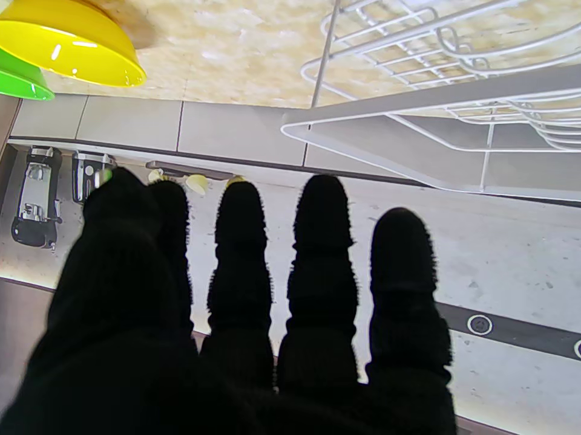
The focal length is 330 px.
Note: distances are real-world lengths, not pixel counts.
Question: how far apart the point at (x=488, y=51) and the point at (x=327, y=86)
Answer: approximately 0.149 m

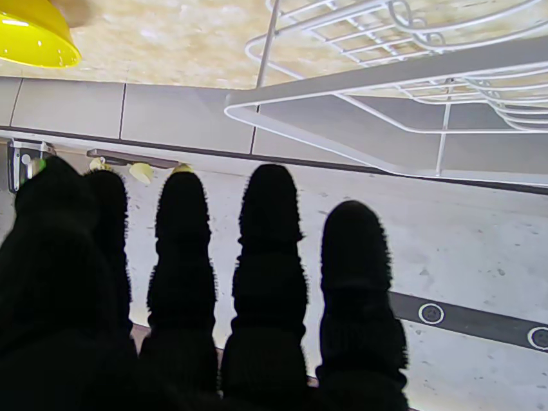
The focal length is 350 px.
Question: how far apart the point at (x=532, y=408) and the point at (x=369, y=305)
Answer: approximately 0.575 m

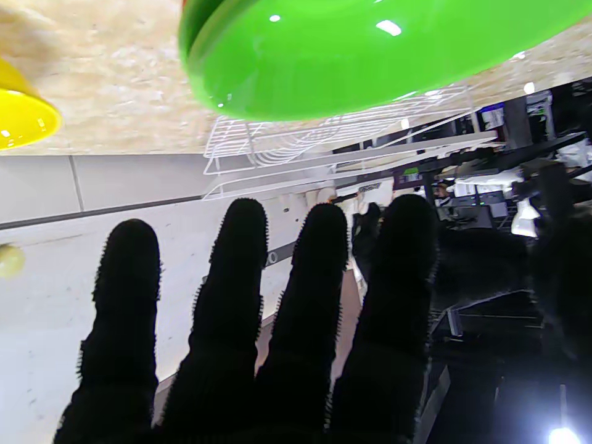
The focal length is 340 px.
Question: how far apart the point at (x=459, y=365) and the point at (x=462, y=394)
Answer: approximately 0.204 m

